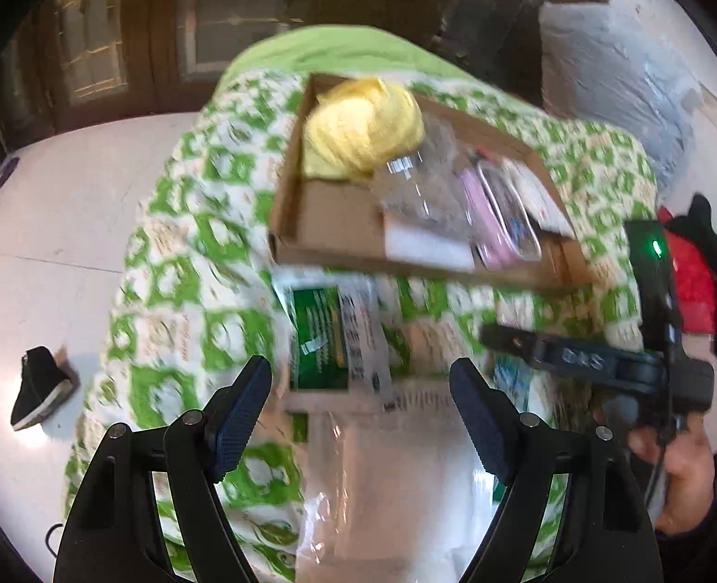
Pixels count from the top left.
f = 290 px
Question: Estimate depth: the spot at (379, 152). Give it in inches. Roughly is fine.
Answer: 6 inches

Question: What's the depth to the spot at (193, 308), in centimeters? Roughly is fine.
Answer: 14 centimeters

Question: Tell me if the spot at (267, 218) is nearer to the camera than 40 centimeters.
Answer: yes

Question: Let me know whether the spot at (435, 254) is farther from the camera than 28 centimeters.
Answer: no

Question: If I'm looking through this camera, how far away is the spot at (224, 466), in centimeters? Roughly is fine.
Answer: 6 centimeters

